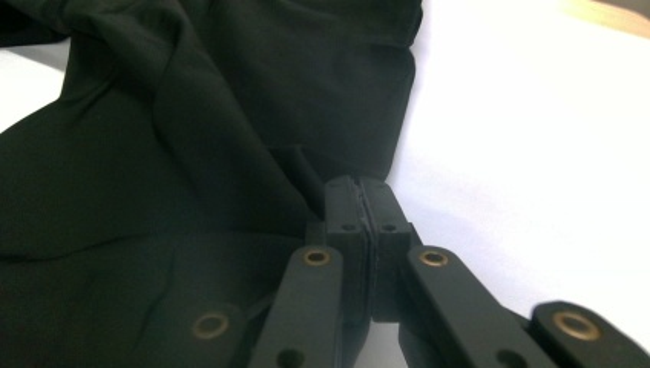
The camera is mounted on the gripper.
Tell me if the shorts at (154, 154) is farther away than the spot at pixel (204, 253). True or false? True.
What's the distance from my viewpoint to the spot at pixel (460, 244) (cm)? 14.7 centimeters.
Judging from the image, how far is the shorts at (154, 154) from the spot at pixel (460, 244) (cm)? 14.6 centimeters.
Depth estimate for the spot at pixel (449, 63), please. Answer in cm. 21.7 centimeters.
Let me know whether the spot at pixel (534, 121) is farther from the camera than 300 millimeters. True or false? False.
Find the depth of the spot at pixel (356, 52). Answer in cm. 20.4 centimeters.
